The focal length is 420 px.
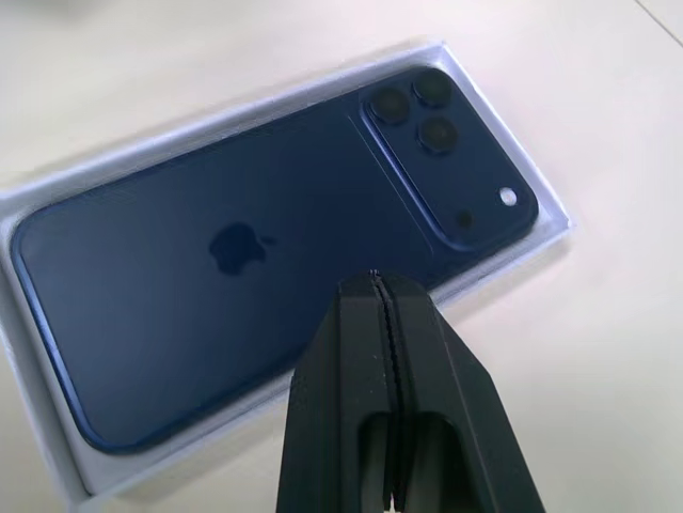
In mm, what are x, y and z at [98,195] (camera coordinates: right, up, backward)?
(-74, 19, -130)

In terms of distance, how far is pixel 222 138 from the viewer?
0.148m

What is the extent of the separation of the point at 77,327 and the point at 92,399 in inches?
0.77

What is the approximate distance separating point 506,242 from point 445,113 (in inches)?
2.21

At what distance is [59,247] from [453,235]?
4.95 inches

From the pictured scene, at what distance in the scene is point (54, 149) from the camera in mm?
139

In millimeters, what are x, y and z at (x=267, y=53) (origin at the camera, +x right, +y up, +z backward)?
(-28, 81, -168)

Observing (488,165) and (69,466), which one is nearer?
(69,466)

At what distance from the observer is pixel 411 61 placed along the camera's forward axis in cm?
17.8

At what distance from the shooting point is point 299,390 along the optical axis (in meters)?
0.064

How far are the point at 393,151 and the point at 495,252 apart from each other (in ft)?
0.173

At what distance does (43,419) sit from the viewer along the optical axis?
106 mm

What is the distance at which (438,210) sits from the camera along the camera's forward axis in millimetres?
151

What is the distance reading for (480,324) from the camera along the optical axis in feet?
0.472

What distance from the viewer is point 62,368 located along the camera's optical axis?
10.9 centimetres

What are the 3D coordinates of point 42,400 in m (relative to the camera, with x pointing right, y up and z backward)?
(-0.076, -0.037, -0.108)

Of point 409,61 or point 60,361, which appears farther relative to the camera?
point 409,61

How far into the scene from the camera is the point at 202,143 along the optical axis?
0.485 feet

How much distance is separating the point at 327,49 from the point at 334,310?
0.448 feet
